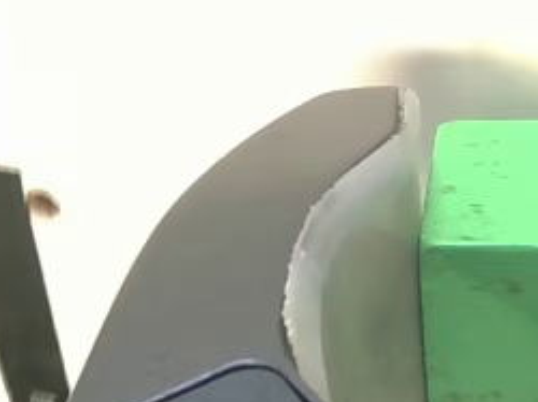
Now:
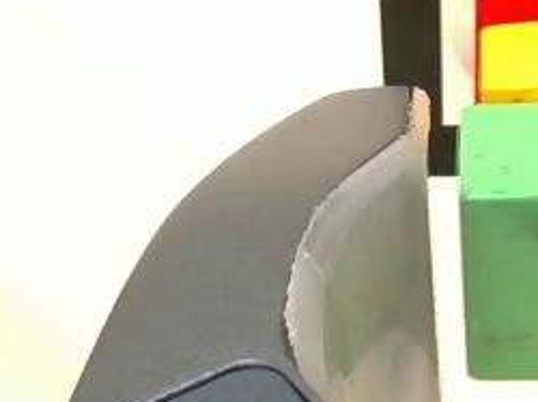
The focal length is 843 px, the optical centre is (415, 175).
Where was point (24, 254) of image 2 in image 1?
out of view
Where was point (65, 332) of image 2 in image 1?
out of view
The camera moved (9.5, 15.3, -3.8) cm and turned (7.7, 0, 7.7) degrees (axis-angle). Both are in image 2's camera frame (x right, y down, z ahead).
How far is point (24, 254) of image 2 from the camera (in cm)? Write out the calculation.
In image 1: out of view, so can't triangulate
Depth ≈ 29.1 cm
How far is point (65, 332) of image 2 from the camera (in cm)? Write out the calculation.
In image 1: out of view, so can't triangulate
Depth ≈ 30.5 cm
